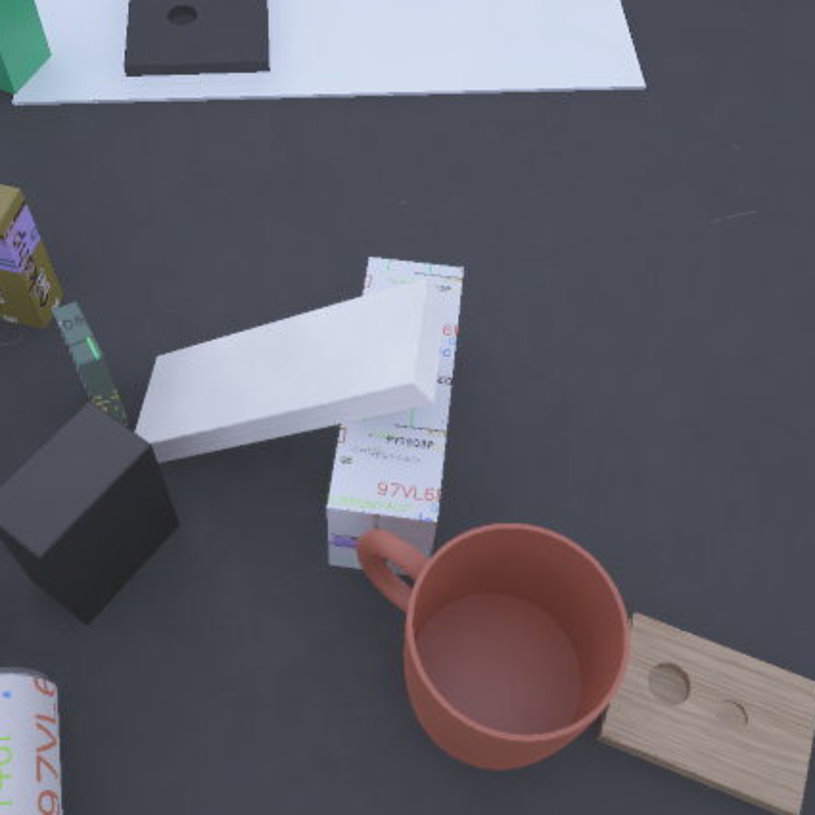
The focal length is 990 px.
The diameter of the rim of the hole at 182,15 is 1.9 centimetres.
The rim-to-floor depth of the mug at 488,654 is 6.5 centimetres.
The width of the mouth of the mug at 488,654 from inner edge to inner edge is 7.9 centimetres.
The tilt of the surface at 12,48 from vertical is 0°.
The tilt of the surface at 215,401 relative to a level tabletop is 34°.
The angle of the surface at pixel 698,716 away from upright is 90°.
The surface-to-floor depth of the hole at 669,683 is 0.7 centimetres.
